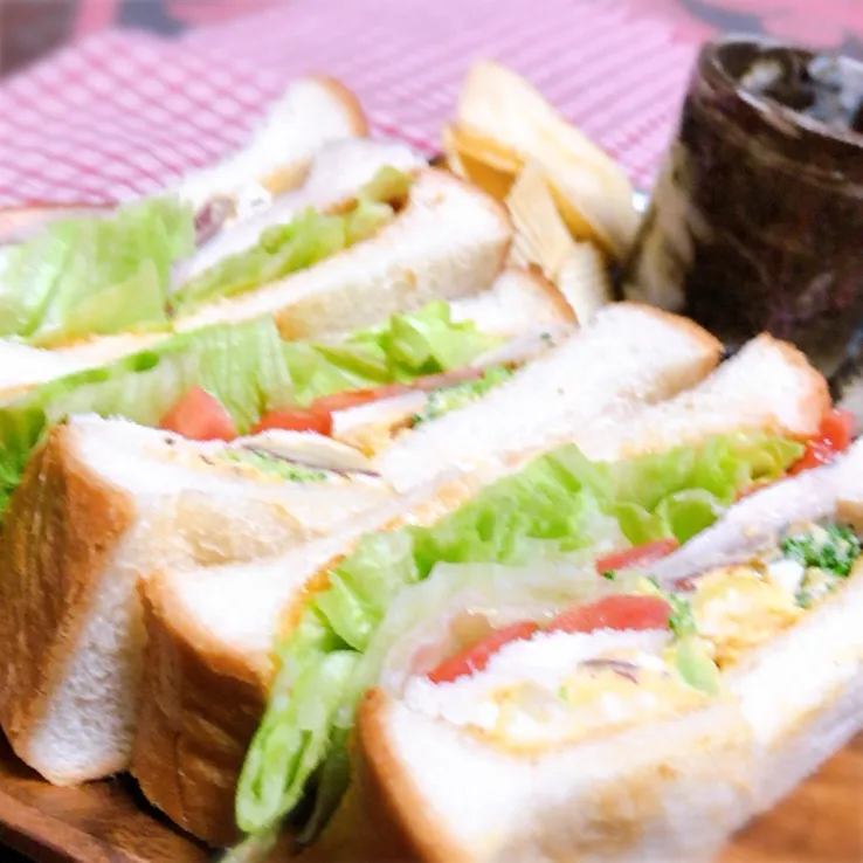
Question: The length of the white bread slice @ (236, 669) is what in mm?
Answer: 114

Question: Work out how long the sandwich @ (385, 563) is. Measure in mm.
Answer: 121

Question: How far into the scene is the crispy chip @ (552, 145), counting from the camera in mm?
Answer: 380

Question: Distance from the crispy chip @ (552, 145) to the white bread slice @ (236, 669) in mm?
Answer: 192

